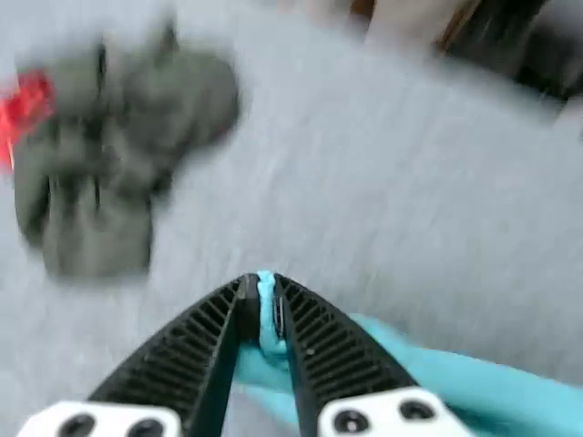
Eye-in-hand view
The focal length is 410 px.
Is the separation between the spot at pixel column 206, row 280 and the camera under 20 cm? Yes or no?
No.

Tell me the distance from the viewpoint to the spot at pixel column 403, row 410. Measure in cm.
About 7.5 cm.

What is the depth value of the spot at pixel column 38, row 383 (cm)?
About 32.4 cm.

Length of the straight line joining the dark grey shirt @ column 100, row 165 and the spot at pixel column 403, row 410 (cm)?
About 35.8 cm.

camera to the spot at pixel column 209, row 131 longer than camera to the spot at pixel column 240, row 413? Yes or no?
Yes.

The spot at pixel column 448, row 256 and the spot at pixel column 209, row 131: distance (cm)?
About 23.9 cm.

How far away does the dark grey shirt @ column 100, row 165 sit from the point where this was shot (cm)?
About 37.3 cm.

